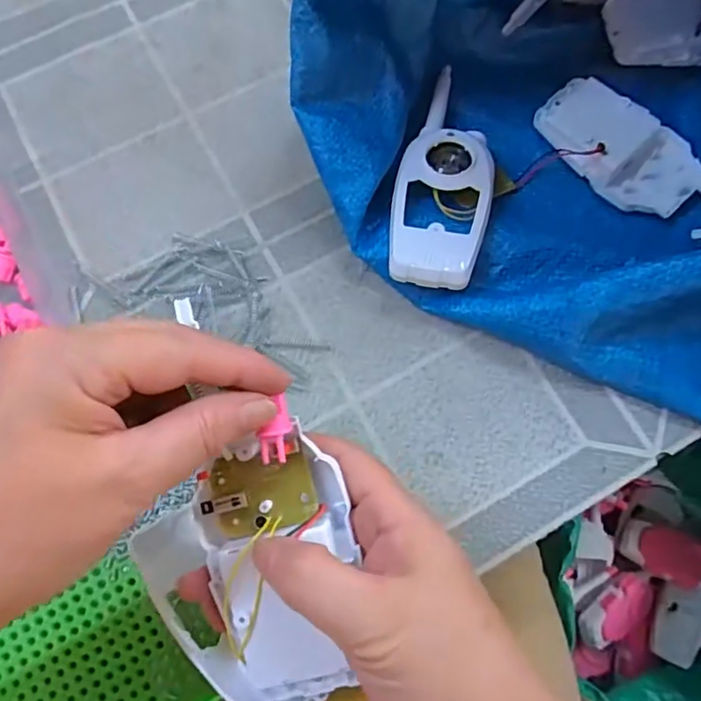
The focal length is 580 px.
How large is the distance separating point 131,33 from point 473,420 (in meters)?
0.373

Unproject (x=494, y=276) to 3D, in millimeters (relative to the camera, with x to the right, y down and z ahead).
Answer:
(89, -46, 357)

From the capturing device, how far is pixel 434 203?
35.7cm

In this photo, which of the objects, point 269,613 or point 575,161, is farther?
point 575,161

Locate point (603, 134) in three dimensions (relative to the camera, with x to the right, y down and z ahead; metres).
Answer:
(0.162, -0.138, 0.367)

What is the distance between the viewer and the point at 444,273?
13.14 inches

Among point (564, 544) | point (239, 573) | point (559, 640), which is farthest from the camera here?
point (564, 544)

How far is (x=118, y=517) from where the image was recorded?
0.178 m

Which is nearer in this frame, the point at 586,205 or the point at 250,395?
the point at 250,395

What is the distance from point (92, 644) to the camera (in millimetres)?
297

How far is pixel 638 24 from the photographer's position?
392 mm

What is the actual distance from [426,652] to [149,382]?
128 mm

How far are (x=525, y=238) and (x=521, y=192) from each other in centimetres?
4.3

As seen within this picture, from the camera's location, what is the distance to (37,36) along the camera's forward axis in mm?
428

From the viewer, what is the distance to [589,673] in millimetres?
753

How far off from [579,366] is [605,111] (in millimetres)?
172

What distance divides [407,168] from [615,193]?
14.3 cm

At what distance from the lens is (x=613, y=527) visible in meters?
0.776

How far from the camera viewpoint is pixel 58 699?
290mm

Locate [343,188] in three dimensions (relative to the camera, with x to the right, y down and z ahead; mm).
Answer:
(-4, -98, 349)

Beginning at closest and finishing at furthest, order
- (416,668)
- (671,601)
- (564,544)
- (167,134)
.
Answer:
(416,668), (167,134), (564,544), (671,601)

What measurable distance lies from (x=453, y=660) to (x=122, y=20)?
471mm

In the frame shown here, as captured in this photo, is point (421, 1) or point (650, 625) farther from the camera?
point (650, 625)
